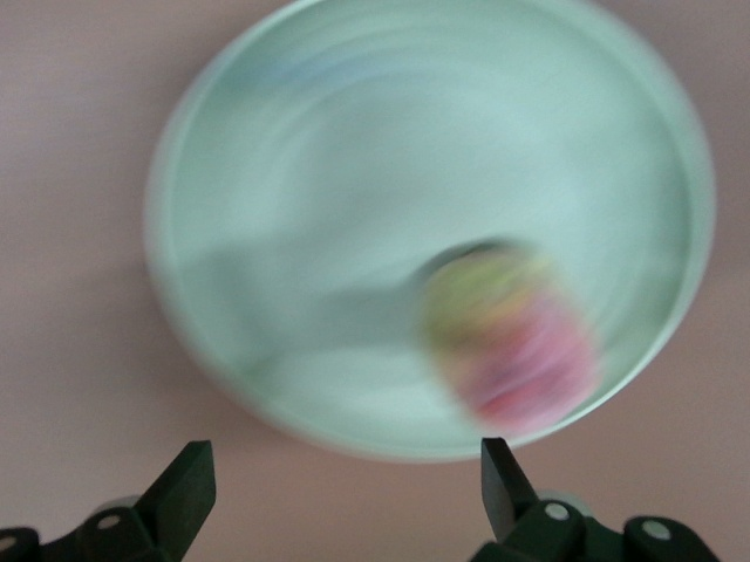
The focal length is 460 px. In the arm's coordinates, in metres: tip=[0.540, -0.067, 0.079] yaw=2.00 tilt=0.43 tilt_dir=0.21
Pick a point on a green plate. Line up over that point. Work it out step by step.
Green plate: pixel (363, 137)
Spot straight below the gripper: (370, 317)
Error right in the picture ≈ -0.001 m
Error up in the picture ≈ 0.091 m
Picture right, in the arm's axes = (cos(yaw), sin(yaw)) = (cos(2.00), sin(2.00)) = (-0.416, 0.909)
Picture up, in the arm's axes = (-sin(yaw), cos(yaw)) = (-0.909, -0.416)
Move = error right × picture right + error up × picture up = -0.001 × (-0.416, 0.909) + 0.091 × (-0.909, -0.416) = (-0.082, -0.039) m
Target = tip + move = (0.540, -0.067) + (-0.082, -0.039) = (0.458, -0.106) m
Length of the move = √((-0.082)² + (-0.039)²) = 0.091 m
Lined up to begin with (within 0.02 m)? 0.091 ≥ 0.02, so no
